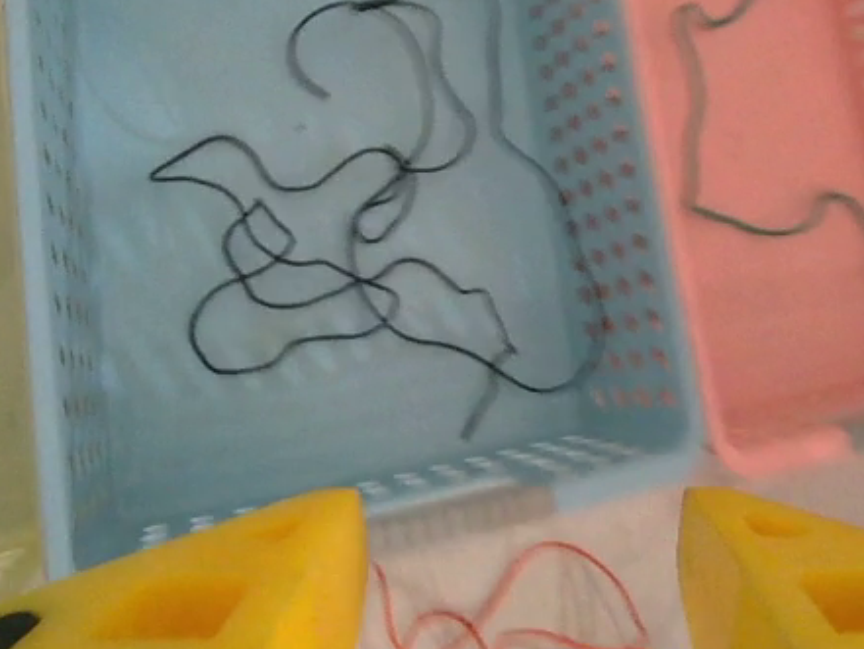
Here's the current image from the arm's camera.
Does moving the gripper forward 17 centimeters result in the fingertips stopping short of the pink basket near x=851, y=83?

yes

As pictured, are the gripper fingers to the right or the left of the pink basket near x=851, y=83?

left

